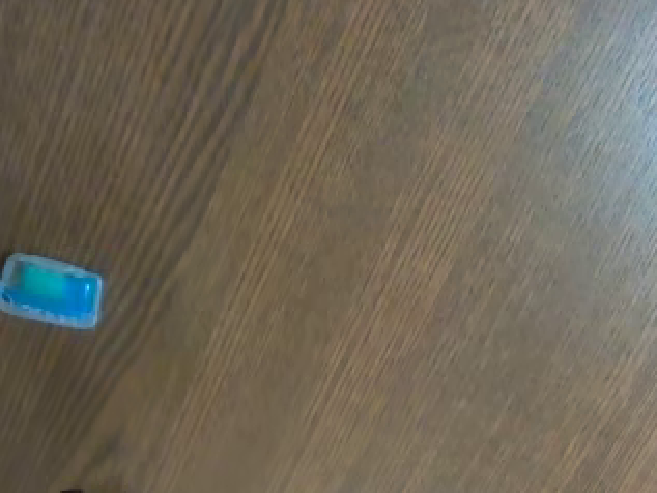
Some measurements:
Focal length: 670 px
**In this photo, does point [396, 127] lie less than 20in from the point the shot was taken from?
1) Yes
2) No**
1

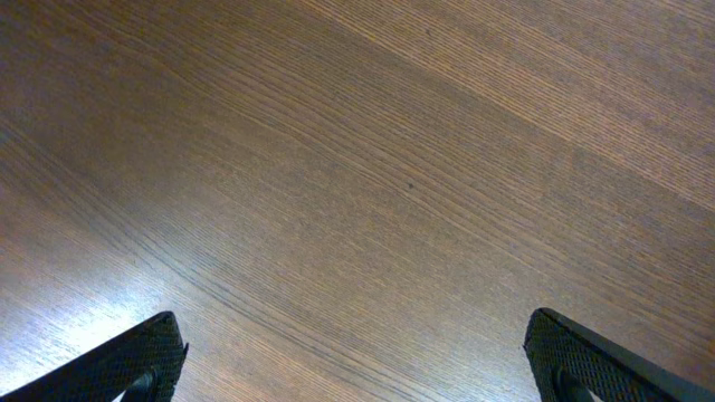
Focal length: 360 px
**In this photo, does point [394, 19] lie less than 20in from the point the shot was taken from?
1) No
2) Yes**
2

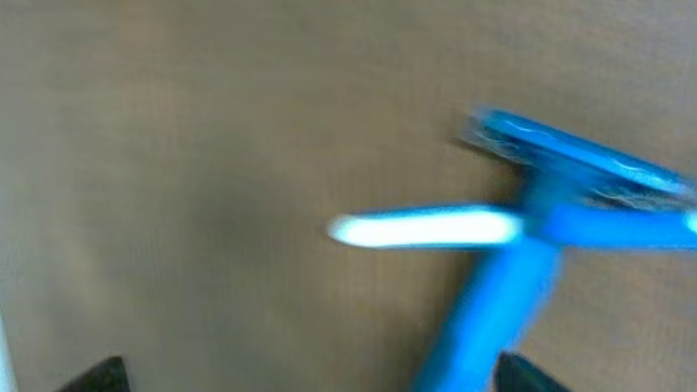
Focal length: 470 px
**In this photo, does point [485, 266] lie less than 7.9in from the point the shot was taken from?
1) Yes
2) No**
1

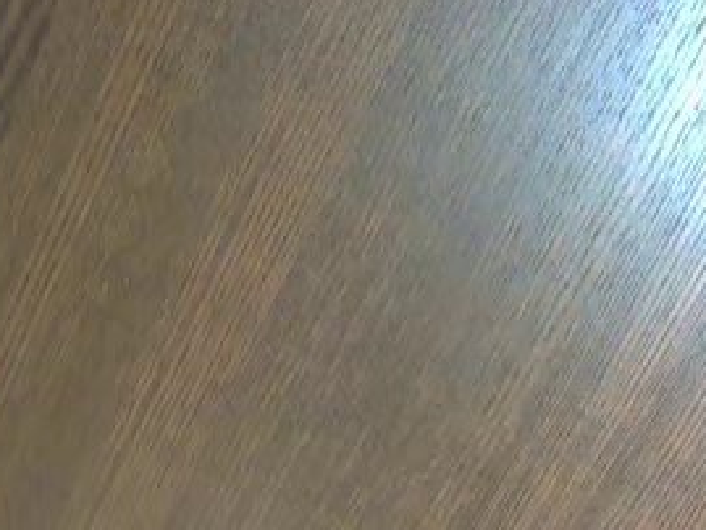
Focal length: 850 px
**In this photo, does point [465, 392] lie less than 20in from the point the shot was taken from?
1) Yes
2) No**
1

